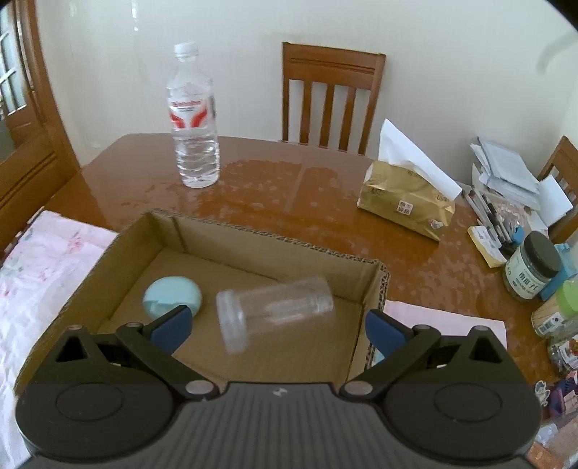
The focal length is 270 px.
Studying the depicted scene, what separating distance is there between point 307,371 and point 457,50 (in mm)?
1135

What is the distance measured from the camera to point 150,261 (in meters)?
0.285

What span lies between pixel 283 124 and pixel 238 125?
0.829 feet

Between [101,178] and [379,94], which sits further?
[379,94]

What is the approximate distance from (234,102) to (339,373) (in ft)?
3.836

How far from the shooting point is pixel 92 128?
52.04 inches

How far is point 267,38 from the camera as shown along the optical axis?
2.672 feet

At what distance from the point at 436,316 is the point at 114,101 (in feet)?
5.569

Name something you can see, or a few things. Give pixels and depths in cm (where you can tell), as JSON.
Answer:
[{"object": "clear jar", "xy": [274, 307]}, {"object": "box", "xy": [260, 248], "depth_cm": 24.6}, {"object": "water bottle", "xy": [193, 126]}]

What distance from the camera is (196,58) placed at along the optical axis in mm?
267

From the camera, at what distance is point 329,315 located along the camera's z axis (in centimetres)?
24.7

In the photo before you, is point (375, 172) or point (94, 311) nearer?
point (94, 311)

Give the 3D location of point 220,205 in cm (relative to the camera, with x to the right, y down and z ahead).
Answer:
(-8.4, -5.9, 37.1)

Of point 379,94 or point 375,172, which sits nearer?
point 375,172

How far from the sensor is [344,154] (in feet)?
1.522

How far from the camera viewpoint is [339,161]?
44.8cm

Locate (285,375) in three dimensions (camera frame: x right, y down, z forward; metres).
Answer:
(0.005, 0.108, 0.209)

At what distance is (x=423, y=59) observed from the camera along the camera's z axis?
0.713m
